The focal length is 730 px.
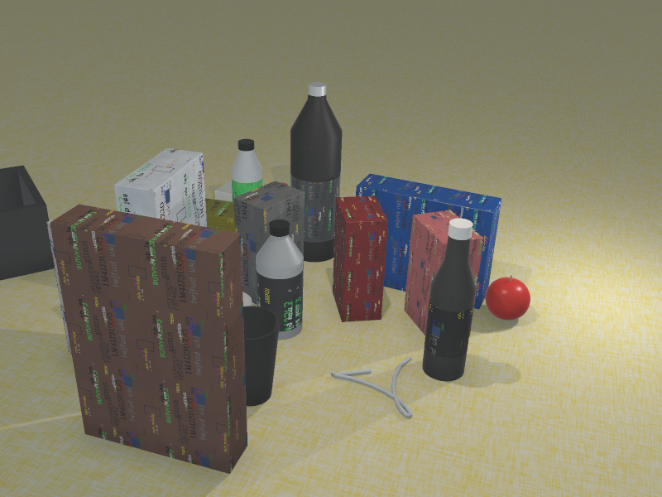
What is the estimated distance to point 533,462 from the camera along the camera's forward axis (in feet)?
2.93

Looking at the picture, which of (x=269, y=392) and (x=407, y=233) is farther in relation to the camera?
(x=407, y=233)

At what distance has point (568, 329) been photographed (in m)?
1.15

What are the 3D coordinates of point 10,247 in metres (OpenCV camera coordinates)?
(-0.532, -0.002, 1.218)

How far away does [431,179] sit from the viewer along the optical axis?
1.68 m

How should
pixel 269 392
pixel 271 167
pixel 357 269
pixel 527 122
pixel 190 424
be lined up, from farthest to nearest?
1. pixel 527 122
2. pixel 271 167
3. pixel 357 269
4. pixel 269 392
5. pixel 190 424

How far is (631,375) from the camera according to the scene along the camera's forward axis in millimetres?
1051

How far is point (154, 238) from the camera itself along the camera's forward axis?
749 millimetres

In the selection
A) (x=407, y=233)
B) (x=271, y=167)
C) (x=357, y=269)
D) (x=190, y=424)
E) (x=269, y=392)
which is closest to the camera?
(x=190, y=424)

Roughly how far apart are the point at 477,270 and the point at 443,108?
119.2 centimetres

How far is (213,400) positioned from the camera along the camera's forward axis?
815 mm

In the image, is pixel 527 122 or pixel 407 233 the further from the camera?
pixel 527 122

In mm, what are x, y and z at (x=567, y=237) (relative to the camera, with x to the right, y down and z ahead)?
(463, -22, 1439)

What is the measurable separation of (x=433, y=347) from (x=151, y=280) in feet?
1.39

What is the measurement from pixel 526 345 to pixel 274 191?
17.86 inches

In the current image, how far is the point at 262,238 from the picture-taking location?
1120 mm

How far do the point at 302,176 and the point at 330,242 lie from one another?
0.14 metres

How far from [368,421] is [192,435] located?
0.759ft

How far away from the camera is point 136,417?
2.849ft

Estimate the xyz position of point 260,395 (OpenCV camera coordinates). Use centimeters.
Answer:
(-9.3, 19.3, 96.3)

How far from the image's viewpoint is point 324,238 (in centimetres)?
130.2

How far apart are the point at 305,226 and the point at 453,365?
1.316 feet
